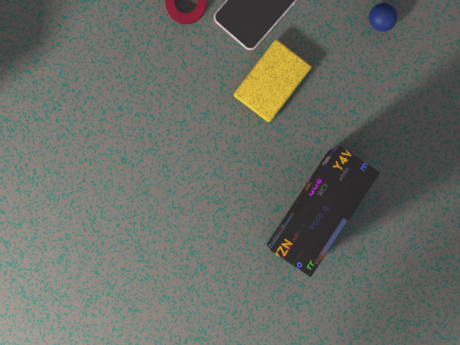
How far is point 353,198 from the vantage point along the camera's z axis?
1.512 meters

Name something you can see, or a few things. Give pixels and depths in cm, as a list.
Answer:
- box (322, 210): 151.2 cm

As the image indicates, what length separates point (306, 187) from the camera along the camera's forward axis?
1634 millimetres

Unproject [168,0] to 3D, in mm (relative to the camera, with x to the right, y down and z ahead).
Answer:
(-86, -241, 1686)

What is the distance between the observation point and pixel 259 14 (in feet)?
5.565

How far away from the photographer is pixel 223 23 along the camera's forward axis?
5.564ft

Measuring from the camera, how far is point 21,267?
1.699 metres

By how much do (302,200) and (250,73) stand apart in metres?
0.235

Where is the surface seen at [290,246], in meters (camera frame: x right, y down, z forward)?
(0.076, 0.093, 1.511)

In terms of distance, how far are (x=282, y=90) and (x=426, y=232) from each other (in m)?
0.286

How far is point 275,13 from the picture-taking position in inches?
66.78

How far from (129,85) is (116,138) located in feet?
0.255

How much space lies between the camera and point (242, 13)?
169.6 cm

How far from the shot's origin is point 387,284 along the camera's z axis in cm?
169.9

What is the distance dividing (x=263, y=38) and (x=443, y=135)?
28.9 cm
